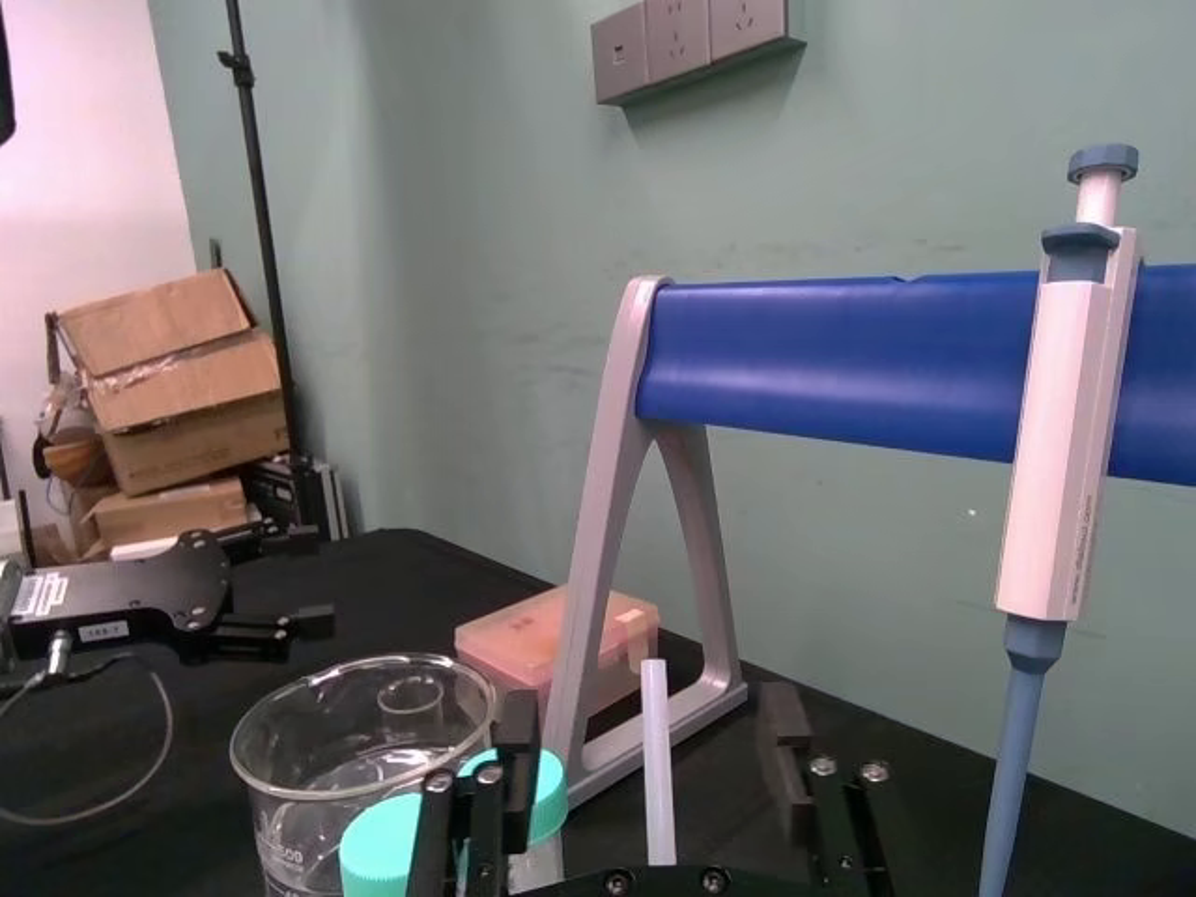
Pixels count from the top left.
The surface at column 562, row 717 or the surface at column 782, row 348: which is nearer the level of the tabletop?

The surface at column 562, row 717 is lower.

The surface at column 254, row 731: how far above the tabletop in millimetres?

Its height is 120 millimetres.

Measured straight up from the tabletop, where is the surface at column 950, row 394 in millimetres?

Its height is 226 millimetres.

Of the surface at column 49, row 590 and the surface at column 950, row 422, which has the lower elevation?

The surface at column 49, row 590 is lower.

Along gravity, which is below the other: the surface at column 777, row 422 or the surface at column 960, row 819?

It's the surface at column 960, row 819.

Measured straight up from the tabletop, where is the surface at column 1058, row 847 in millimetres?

Its height is 0 millimetres.

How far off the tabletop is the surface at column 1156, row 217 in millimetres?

Its height is 299 millimetres.

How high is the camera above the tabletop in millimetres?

The camera is at 270 millimetres.

